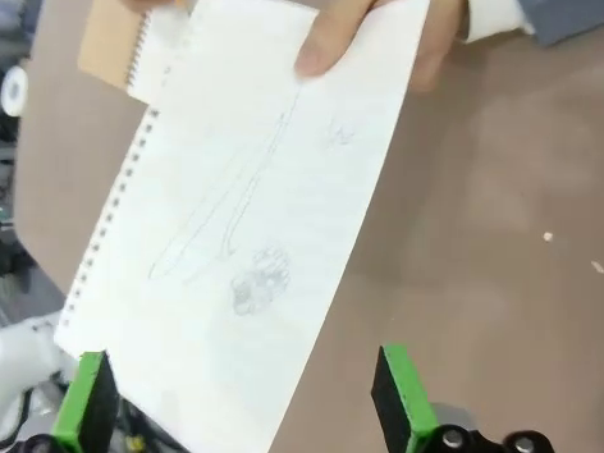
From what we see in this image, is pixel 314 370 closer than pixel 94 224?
Yes

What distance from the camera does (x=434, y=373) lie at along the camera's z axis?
1.069ft

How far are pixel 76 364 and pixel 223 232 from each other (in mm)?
665

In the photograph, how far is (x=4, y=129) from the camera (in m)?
2.099

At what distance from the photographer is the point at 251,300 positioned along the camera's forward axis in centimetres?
18.9

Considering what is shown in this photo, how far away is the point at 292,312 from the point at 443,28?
16.4cm

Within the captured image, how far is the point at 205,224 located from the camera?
0.673ft

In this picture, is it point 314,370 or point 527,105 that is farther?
point 314,370

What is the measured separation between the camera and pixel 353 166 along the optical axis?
18.9 cm

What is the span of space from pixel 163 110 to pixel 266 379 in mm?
141

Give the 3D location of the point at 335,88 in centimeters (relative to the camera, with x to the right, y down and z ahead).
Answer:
(1.6, -6.2, 20.4)

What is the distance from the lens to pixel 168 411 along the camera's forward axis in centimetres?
18.3

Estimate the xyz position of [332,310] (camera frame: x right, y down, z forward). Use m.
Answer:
(0.024, 0.067, 0.372)

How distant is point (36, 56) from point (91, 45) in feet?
0.607

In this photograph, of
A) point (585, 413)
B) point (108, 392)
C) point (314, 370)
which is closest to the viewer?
point (108, 392)

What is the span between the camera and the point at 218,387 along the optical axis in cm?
18.1

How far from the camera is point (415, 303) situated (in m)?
0.330

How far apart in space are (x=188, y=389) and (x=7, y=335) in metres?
0.645

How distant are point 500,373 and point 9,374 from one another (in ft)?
2.327

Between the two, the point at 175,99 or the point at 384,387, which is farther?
the point at 175,99

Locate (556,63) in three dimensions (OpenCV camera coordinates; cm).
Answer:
(16.1, -10.5, 25.3)

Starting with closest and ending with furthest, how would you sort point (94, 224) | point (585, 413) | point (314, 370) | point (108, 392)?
point (108, 392), point (585, 413), point (314, 370), point (94, 224)

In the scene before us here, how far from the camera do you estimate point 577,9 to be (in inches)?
8.34
